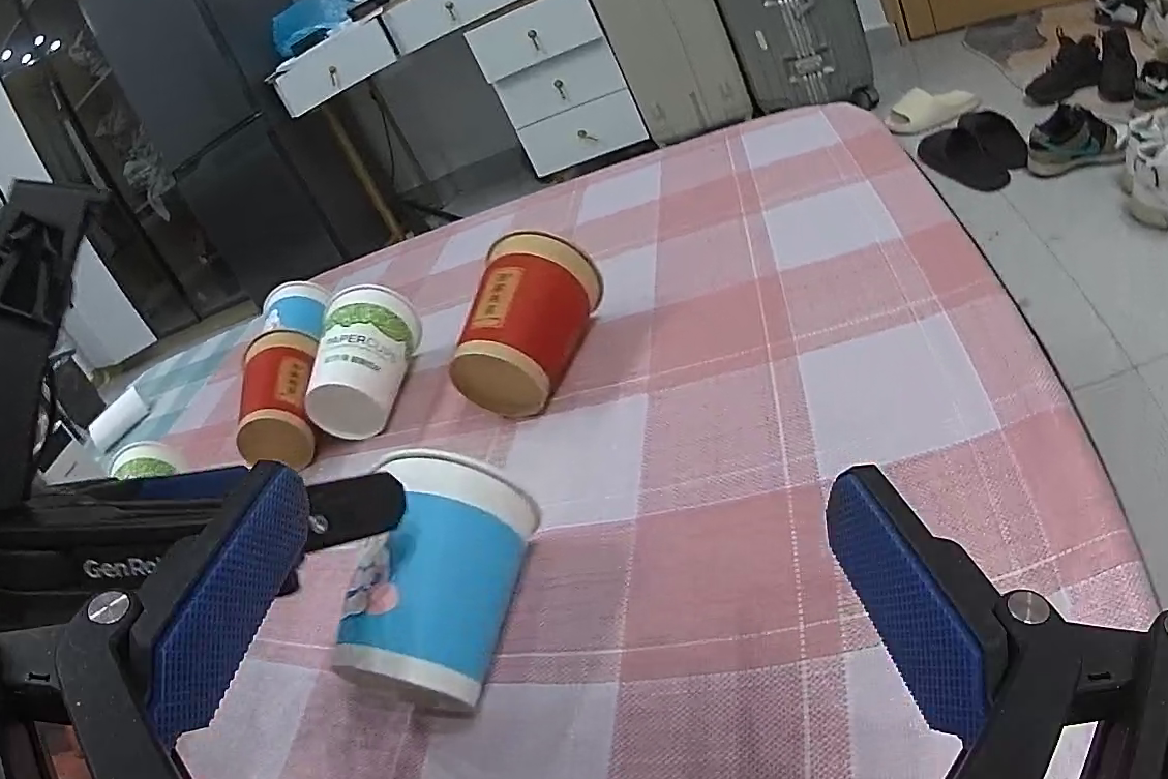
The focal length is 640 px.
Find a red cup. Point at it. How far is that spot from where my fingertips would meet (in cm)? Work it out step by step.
Where the fingertips would meet: at (570, 471), depth: about 12.9 cm
Red cup: at (540, 283), depth: about 33.9 cm
Forward = object depth - fingertip depth = 33.9 - 12.9 = 21.0 cm
Right of the fingertips: about -1.4 cm
Down from the fingertips: about -4.3 cm
Straight-line distance = sqrt(forward^2 + right^2 + down^2) = sqrt(21.0^2 + (-1.4)^2 + (-4.3)^2) = 21.5 cm
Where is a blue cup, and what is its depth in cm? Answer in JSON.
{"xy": [425, 605], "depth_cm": 18.9}
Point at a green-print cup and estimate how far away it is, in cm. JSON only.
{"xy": [368, 345], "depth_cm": 38.5}
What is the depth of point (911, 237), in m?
0.318
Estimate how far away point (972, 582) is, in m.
0.070
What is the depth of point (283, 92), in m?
1.733
